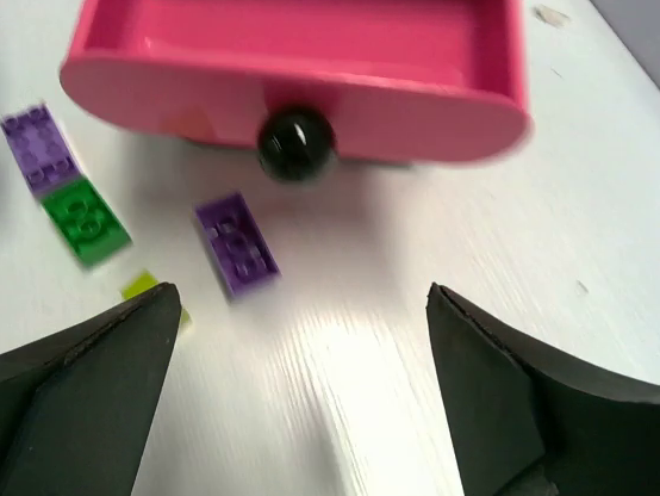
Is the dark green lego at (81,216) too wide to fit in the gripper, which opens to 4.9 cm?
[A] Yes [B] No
[B] No
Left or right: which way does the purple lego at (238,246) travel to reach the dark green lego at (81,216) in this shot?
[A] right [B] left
[B] left
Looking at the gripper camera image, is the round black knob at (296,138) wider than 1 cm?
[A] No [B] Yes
[B] Yes
